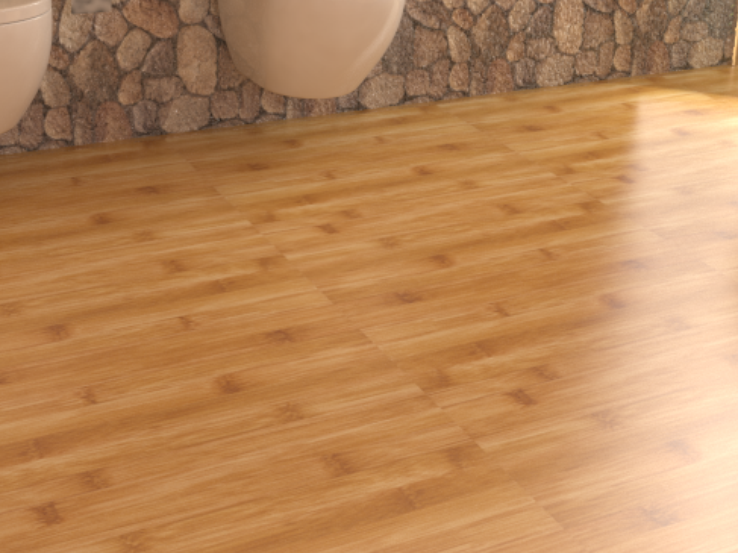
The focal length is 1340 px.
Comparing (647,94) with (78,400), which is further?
(647,94)

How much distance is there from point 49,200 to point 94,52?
47 cm

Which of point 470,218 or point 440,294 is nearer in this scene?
point 440,294

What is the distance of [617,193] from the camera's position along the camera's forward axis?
3.33 metres

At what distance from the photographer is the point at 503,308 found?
107 inches

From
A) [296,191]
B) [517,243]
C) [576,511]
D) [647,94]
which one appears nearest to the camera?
[576,511]

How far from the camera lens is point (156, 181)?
3328 mm

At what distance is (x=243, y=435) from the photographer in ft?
7.45

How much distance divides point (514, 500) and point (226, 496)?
44cm

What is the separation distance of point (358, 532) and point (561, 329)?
0.78 meters

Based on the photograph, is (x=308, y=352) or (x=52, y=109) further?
(x=52, y=109)

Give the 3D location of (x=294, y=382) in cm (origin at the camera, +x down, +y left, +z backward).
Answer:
(19, 13, -243)

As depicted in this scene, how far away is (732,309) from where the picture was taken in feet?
8.98

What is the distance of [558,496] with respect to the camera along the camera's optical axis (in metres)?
2.13

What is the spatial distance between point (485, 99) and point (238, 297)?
5.01 feet

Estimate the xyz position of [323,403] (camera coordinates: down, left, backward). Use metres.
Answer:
(0.22, 0.08, -2.37)

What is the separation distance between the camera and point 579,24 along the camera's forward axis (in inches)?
160

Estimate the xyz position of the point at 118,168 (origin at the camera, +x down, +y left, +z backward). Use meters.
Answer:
(-0.27, 0.63, -3.40)

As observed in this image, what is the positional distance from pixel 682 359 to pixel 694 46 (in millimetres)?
2038

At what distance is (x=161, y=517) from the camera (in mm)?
2060

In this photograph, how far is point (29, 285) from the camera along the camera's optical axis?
9.10ft

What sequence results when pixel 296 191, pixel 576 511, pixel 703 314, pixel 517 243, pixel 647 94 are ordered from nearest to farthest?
pixel 576 511
pixel 703 314
pixel 517 243
pixel 296 191
pixel 647 94

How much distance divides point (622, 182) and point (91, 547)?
1.86 meters
